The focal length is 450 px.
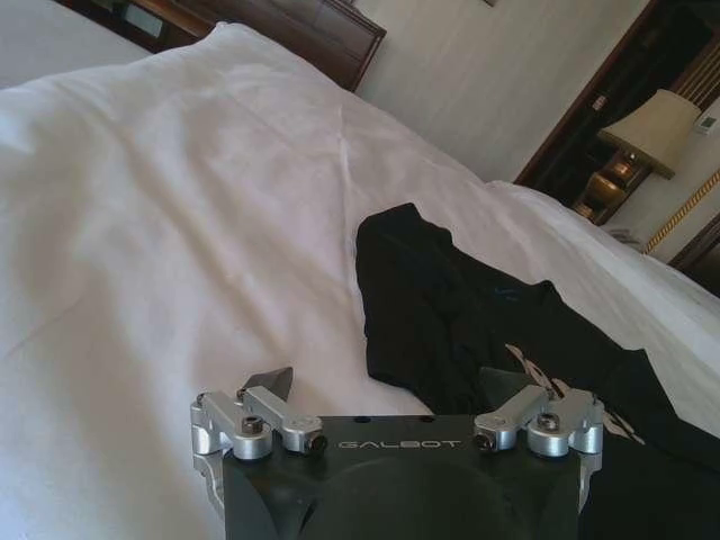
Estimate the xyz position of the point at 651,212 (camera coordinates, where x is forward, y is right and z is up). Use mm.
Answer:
(2341, 1536, 343)

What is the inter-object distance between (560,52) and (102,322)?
12.422ft

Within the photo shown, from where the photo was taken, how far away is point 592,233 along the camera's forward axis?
1302 mm

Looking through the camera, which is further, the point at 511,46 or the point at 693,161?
the point at 511,46

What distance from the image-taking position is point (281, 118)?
0.646 meters

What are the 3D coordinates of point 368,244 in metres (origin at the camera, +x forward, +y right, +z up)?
(0.382, 0.005, 0.027)

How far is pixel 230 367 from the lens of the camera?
0.676 ft

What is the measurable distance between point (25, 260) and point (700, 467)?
552mm

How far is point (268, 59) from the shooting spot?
1036 millimetres

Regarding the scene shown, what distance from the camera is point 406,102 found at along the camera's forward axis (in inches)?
130.19

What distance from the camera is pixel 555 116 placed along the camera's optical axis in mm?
3449

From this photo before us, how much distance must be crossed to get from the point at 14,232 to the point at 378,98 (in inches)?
131.46

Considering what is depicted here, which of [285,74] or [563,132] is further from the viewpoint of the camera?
[563,132]

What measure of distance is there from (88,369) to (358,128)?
761 millimetres

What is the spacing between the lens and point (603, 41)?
3.199m

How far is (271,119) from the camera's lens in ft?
2.033

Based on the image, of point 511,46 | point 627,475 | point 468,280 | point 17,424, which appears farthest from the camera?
point 511,46

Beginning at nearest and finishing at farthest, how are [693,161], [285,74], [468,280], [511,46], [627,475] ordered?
[627,475]
[468,280]
[285,74]
[693,161]
[511,46]

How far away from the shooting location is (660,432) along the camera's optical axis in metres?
0.437

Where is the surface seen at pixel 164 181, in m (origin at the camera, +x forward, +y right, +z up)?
(0.321, -0.144, 0.069)

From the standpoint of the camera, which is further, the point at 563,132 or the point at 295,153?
the point at 563,132

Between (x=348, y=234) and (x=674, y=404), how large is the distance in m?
0.502

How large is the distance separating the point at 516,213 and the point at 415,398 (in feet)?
2.864
